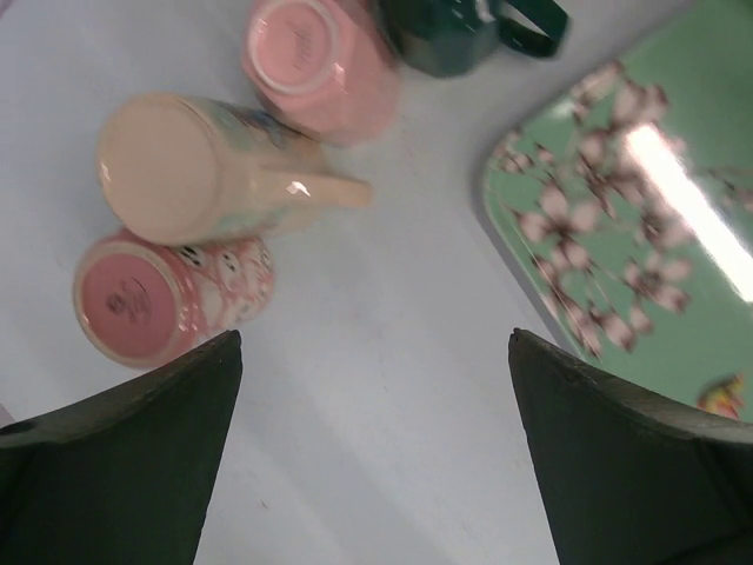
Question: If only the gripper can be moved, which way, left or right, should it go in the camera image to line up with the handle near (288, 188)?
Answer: Left.

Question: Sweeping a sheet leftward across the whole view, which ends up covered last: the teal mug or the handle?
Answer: The handle.

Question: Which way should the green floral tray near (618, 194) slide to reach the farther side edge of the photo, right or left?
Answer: Left.

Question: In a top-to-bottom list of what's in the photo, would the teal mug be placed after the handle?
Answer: No.

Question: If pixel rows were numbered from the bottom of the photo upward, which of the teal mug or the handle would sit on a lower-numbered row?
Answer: The handle.

